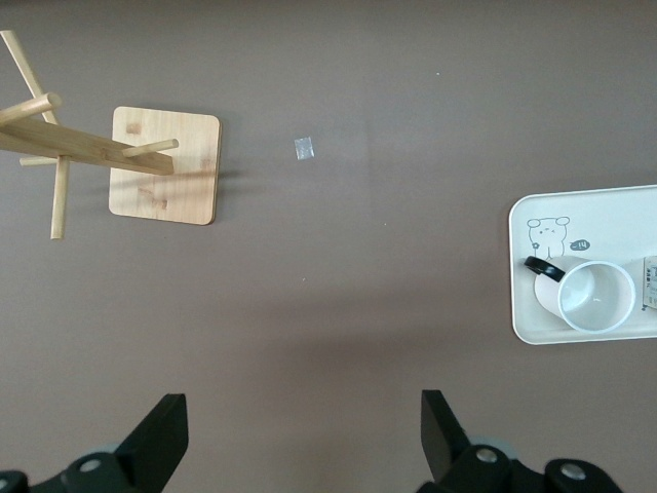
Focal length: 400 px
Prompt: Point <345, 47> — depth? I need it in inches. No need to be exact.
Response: ~22 in

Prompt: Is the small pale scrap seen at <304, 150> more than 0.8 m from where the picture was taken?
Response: no

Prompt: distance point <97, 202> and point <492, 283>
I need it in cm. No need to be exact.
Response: ~61 cm

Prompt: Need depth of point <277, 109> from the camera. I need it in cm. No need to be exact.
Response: ~58 cm

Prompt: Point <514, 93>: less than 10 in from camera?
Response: no

